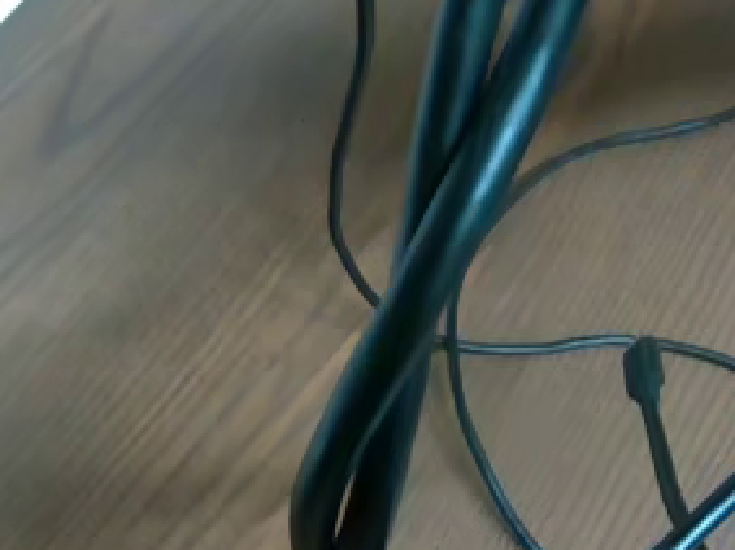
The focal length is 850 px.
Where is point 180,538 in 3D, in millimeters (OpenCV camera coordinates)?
(-78, 111, 340)

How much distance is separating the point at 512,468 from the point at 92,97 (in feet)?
1.03

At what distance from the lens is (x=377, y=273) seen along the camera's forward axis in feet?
1.32

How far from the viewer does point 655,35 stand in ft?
1.53

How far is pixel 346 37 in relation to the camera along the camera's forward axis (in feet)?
1.59

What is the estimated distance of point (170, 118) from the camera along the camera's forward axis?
0.47 metres

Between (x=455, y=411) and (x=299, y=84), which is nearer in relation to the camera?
(x=455, y=411)

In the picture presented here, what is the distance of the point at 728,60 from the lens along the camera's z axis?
0.45 metres

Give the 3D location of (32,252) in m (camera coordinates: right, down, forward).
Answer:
(-0.176, -0.012, 0.426)

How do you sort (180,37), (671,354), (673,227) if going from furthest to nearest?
(180,37)
(673,227)
(671,354)

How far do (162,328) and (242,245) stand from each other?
0.190 ft

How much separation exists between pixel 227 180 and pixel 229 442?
14.6 centimetres

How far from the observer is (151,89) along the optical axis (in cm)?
48.0

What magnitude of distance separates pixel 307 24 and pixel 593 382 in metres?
0.26

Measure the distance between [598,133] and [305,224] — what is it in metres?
0.15

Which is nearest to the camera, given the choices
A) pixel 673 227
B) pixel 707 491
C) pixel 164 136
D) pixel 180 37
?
pixel 707 491

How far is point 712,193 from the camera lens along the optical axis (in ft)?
1.35

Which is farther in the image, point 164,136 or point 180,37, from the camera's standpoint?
point 180,37

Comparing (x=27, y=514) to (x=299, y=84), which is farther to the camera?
(x=299, y=84)

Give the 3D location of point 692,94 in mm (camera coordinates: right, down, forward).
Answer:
(153, -86, 443)

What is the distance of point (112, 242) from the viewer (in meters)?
0.42

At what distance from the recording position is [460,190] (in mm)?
86

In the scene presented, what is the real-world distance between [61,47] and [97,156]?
0.10 metres
